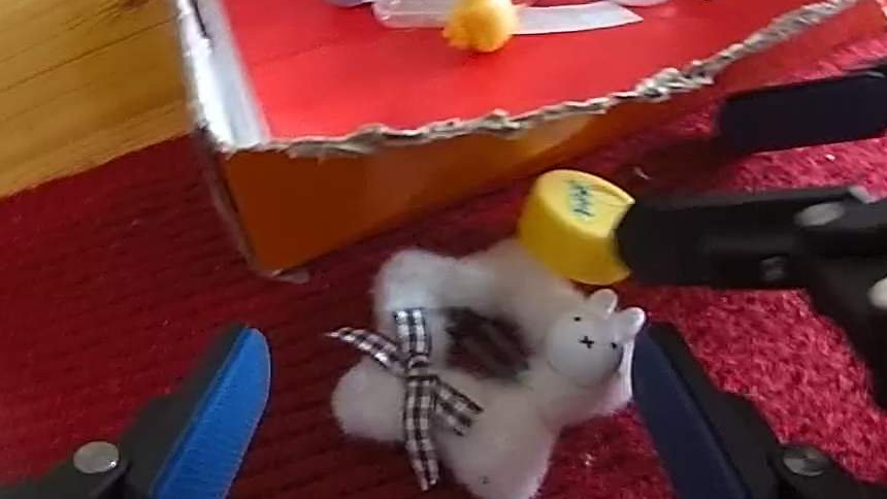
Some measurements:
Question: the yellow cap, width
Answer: ~2.3 centimeters

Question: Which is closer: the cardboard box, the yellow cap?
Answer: the yellow cap

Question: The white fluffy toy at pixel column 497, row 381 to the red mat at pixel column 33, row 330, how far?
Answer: ~12.6 centimeters

